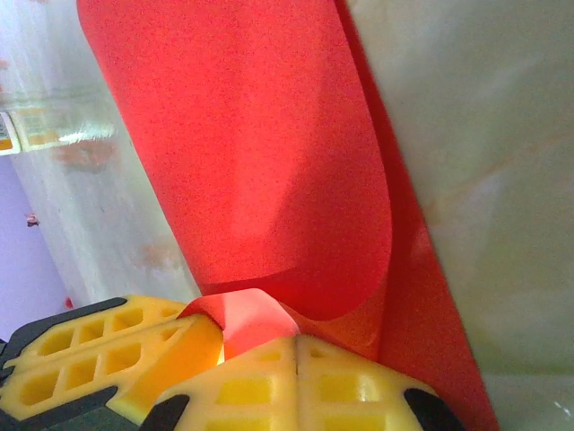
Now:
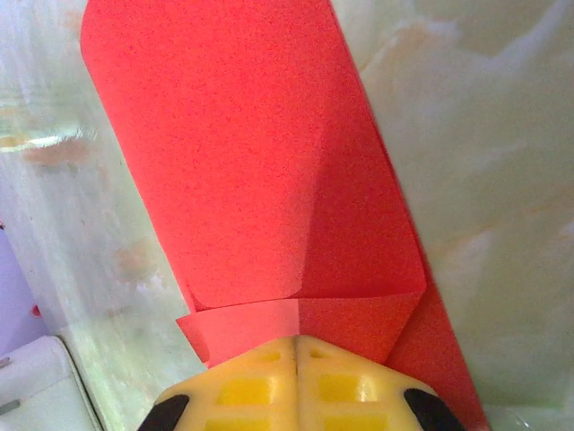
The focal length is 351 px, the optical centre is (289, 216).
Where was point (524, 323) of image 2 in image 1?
[541, 276]
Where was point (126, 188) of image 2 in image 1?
[137, 169]
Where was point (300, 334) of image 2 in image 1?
moved
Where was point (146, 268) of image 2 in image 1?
[159, 250]
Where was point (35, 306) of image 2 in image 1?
[68, 299]
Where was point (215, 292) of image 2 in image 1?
[222, 269]
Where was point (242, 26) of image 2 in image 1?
out of view
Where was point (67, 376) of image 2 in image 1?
hidden
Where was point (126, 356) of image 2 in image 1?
hidden
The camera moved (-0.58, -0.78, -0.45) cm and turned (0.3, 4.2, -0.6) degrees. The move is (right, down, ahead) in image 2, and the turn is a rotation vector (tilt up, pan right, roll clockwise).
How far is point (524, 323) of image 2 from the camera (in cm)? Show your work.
Match in image 1: (541, 276)
Lens distortion: small
With the camera's turn undone = (541, 276) rotated by (-0.3, -4.2, 0.6) degrees = (503, 277)
Parallax in y = 277 − 323 = -46 px
Pixels from centre = 277 − 216 = 61 px
Depth = (focal length × move down − pixels from centre × move ahead) / parallax = (351 × (-0.78) − 61 × (-0.45)) / (-46) = (-273.78 − (-27.45)) / (-46) = -246.33 / (-46) = 5.4 cm
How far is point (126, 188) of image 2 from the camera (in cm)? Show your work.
Match in image 1: (137, 169)
Lens distortion: small
With the camera's turn undone = (137, 169) rotated by (-0.3, -4.2, 0.6) degrees = (106, 167)
Parallax in y = 167 − 188 = -21 px
Pixels from centre = 167 − 216 = -49 px
Depth = (focal length × move down − pixels from centre × move ahead) / parallax = (351 × (-0.78) − (-49) × (-0.45)) / (-21) = (-273.78 − 22.05) / (-21) = -295.83 / (-21) = 14.1 cm
